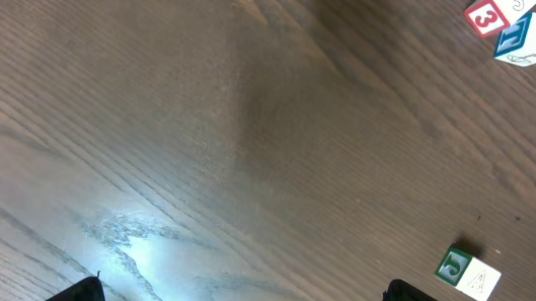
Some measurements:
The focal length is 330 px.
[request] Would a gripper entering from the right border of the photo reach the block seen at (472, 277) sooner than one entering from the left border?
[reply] yes
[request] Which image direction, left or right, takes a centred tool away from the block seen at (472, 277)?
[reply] left
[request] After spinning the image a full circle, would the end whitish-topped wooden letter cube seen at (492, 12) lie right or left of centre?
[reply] right
